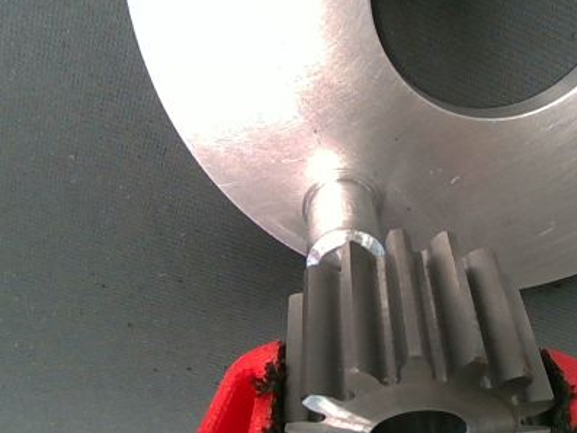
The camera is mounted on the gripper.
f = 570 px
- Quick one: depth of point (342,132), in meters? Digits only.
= 0.114
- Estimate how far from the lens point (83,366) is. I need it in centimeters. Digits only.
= 15.2
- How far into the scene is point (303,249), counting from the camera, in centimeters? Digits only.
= 12.9
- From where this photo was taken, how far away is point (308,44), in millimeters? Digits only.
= 107
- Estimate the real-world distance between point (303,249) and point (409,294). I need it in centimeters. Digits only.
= 5.0
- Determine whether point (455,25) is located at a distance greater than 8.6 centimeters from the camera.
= Yep
